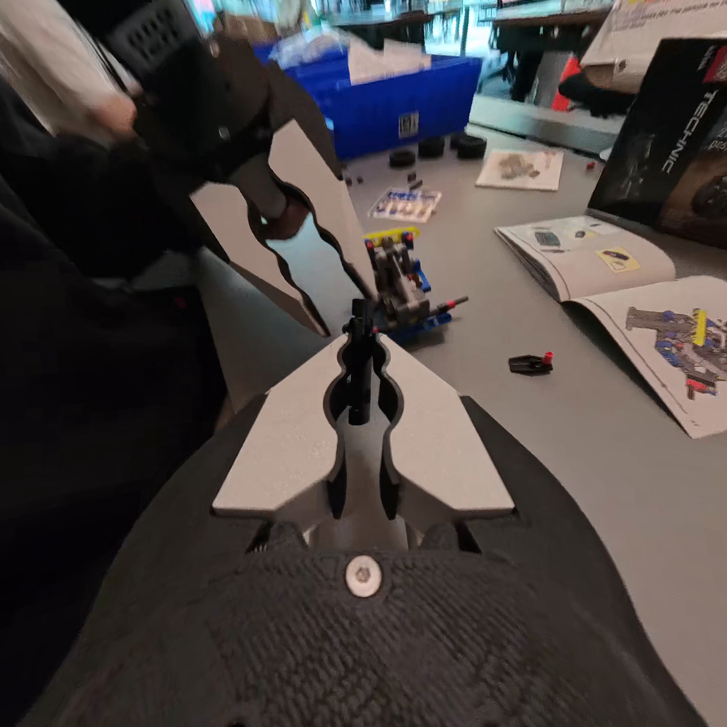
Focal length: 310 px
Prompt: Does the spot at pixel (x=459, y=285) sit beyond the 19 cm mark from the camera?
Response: yes

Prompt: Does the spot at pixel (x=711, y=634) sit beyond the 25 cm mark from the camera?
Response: no

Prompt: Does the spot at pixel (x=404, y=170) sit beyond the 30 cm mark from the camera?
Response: yes

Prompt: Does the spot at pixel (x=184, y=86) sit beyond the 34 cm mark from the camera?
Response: no

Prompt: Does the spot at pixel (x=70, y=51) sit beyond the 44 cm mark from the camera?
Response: yes

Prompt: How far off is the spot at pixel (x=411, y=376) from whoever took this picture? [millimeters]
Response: 102 mm

